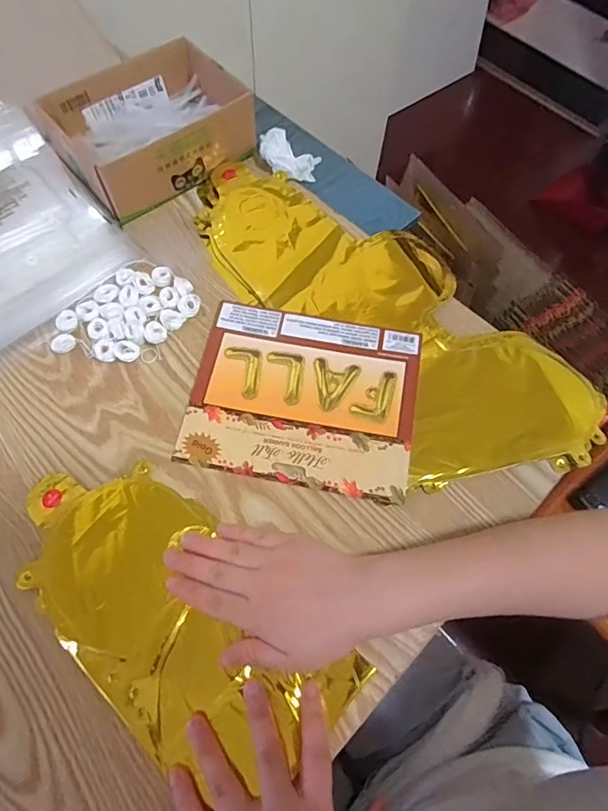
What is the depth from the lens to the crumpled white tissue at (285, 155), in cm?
56.0
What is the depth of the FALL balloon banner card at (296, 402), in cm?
42.7
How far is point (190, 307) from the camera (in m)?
0.46
